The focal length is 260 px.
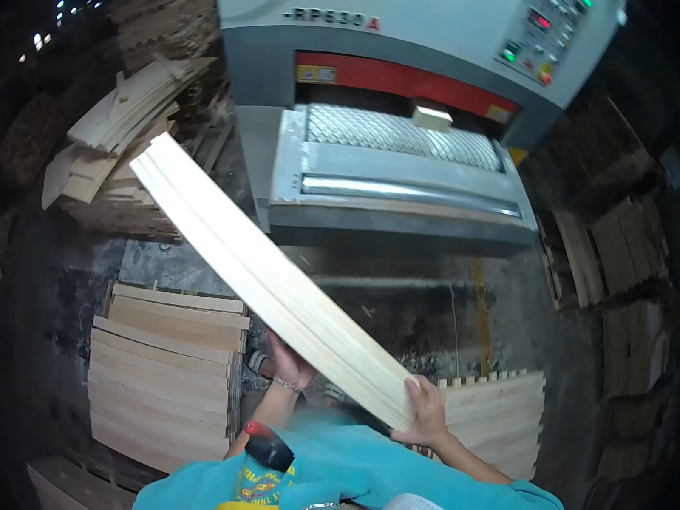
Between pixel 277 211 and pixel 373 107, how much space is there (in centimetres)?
46.8

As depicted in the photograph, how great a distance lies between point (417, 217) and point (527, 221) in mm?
396

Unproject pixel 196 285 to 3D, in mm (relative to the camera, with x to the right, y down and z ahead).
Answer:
(-861, 181, 1398)

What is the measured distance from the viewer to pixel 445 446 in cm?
35.6

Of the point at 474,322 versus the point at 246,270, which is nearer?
the point at 246,270

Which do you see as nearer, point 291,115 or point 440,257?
point 291,115

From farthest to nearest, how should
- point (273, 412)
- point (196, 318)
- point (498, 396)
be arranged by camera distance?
point (196, 318) → point (498, 396) → point (273, 412)

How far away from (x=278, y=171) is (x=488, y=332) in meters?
1.645

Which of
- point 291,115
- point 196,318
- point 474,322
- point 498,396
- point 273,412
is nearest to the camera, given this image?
point 273,412

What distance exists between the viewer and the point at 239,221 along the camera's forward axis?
44.8 cm

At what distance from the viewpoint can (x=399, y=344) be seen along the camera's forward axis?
141.5cm

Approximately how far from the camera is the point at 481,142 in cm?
76.2

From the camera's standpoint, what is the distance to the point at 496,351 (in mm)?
1478

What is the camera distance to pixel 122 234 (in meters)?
1.414

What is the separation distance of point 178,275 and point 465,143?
165.5cm

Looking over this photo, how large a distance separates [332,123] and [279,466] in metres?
0.758

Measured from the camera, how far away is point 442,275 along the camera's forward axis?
163.3 centimetres

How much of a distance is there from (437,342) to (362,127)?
1.282m

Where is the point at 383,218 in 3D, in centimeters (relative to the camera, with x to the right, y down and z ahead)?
(9.9, -8.4, 59.4)

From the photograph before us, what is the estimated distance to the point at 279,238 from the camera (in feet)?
4.814

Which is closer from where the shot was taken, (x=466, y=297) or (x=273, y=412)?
(x=273, y=412)

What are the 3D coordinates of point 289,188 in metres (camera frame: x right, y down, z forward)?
(-0.115, -0.154, 0.579)

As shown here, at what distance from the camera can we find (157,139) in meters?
0.426
